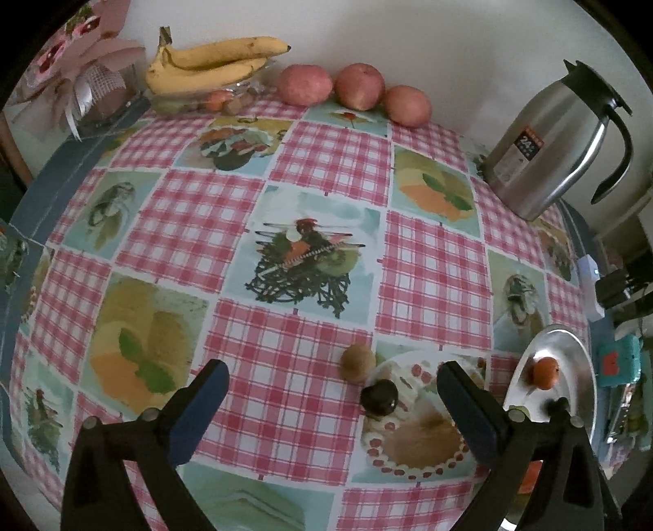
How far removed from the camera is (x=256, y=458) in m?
0.141

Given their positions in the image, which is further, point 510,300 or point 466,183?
point 466,183

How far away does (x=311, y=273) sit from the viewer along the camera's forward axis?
0.198 meters

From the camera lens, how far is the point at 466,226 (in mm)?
246

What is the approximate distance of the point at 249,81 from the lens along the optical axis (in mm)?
230

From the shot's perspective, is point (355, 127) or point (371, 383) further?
point (355, 127)

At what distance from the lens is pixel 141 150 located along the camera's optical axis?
0.221m

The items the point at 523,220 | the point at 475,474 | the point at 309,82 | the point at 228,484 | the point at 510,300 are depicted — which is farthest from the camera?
the point at 523,220

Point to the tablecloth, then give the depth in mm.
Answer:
[228,229], 201 mm

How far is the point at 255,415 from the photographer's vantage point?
15.3 centimetres

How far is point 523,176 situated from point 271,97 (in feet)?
1.259

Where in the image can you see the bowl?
(580, 355)

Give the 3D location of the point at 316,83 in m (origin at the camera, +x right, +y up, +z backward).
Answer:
(-0.019, 0.274, -0.254)

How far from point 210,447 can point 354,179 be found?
27.1cm

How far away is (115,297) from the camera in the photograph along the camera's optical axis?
161mm

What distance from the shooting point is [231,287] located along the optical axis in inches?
7.24

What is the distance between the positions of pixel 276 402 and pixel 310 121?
319mm

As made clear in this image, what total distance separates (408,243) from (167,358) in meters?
0.228

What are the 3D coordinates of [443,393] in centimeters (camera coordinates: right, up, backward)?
(5.0, -4.7, -9.7)
